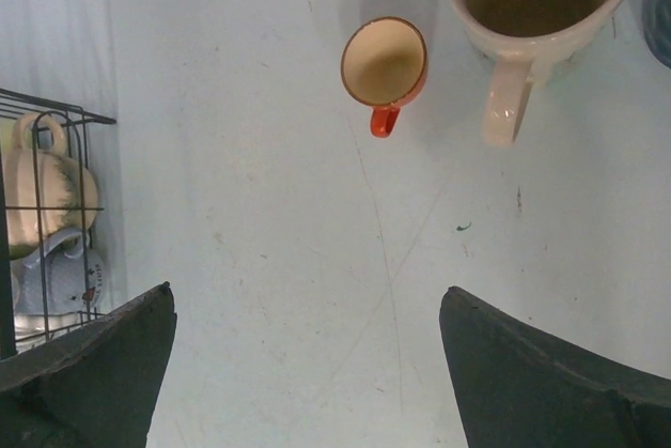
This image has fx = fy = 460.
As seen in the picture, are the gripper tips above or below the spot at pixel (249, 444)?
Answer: Above.
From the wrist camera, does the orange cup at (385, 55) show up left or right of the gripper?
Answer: Right.
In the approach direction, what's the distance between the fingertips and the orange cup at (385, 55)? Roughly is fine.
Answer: 0.27 metres.
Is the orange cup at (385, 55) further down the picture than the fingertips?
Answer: No.
